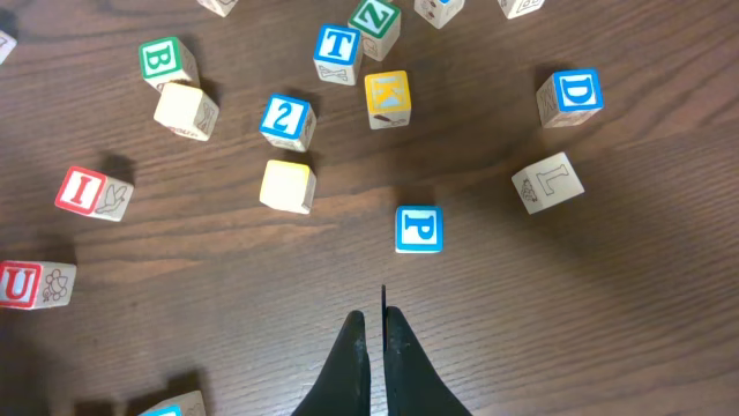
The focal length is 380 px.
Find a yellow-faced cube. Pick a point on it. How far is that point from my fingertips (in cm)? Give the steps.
Where the fingertips would meet: at (364, 343), depth ≈ 9.5 cm
Yellow-faced cube: at (289, 184), depth ≈ 25.5 cm
Ahead = object depth - fingertip depth = 25.5 - 9.5 = 16.0 cm
Right of the fingertips ≈ -5.2 cm
Down from the fingertips ≈ -5.0 cm
Straight-line distance = sqrt(ahead^2 + right^2 + down^2) = sqrt(16.0^2 + (-5.2)^2 + (-5.0)^2) = 17.6 cm
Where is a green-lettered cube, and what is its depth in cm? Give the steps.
Position in the image: (168, 59)
Edge pixels: (141, 68), (194, 60)
Size in the image = sqrt((194 - 141)^2 + (68 - 60)^2) = 54 px
Physical size ≈ 3.9 cm
Depth = focal length * physical size / size in the image = 380 * 3.9 / 54 = 27.4 cm
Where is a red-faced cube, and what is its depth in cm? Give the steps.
Position in the image: (94, 195)
Edge pixels: (88, 215), (101, 175)
Size in the image = sqrt((101 - 88)^2 + (215 - 175)^2) = 42 px
Physical size ≈ 3.0 cm
Depth = focal length * physical size / size in the image = 380 * 3.0 / 42 = 27.1 cm
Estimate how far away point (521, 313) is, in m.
0.26
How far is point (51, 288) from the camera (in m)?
0.26
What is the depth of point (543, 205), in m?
0.25
